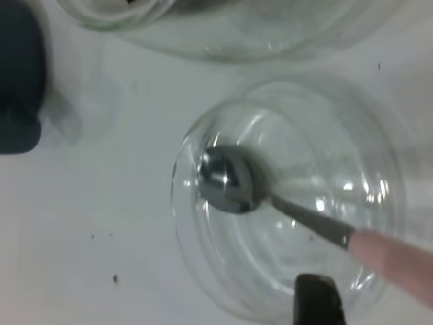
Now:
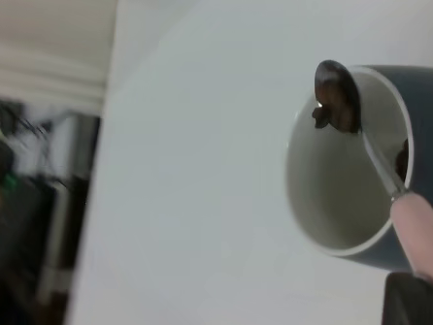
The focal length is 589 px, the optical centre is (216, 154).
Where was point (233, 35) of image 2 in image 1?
out of view
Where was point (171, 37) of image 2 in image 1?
out of view
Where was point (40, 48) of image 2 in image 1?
out of view
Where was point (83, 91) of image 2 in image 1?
out of view
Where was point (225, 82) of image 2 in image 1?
out of view
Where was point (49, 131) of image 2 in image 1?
out of view
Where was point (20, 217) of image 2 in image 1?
out of view
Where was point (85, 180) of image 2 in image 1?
out of view
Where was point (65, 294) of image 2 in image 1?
out of view
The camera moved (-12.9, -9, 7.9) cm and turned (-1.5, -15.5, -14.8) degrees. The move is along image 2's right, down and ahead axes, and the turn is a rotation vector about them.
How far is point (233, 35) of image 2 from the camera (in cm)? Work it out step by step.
In image 1: out of view, so can't triangulate
Depth by eye ≈ 51.1 cm
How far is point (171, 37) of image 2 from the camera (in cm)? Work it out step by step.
In image 1: out of view, so can't triangulate
Depth by eye ≈ 62.7 cm
